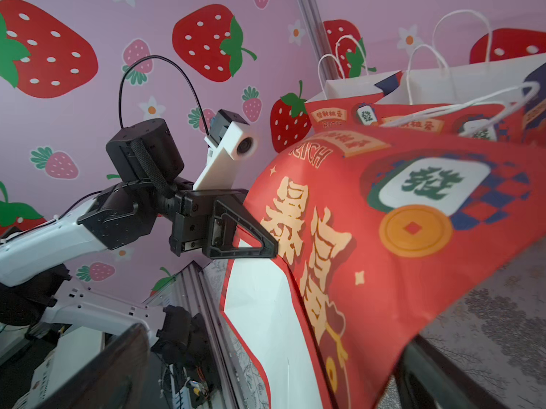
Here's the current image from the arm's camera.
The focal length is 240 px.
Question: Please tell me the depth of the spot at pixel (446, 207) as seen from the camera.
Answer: 3.7 inches

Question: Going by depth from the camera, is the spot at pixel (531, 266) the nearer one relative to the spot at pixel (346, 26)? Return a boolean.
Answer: true

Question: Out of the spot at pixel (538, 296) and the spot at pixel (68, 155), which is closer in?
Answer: the spot at pixel (538, 296)

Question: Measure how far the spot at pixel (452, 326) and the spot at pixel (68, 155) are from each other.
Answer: 34.5 inches

